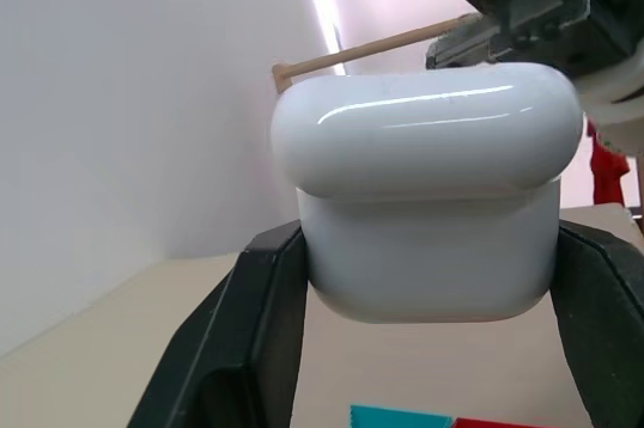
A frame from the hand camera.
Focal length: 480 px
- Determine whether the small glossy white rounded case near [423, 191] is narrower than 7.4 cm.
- Yes.
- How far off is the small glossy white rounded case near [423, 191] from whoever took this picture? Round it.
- 8 cm.
